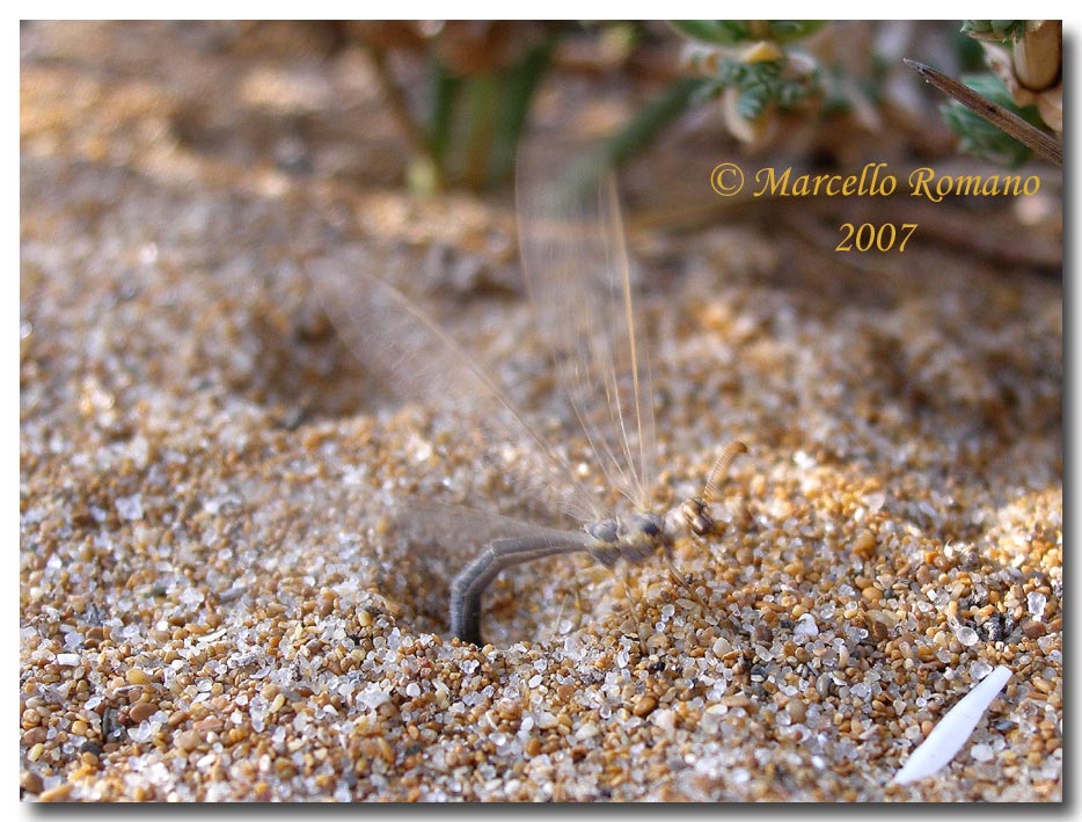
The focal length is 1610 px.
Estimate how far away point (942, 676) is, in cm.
10.9
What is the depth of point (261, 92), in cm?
17.4
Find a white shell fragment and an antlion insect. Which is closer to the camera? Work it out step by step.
White shell fragment: at (952, 729), depth ~ 10.6 cm
Antlion insect: at (583, 372), depth ~ 12.9 cm
Depths: 10.6 < 12.9
Closer: white shell fragment
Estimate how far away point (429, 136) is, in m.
0.156
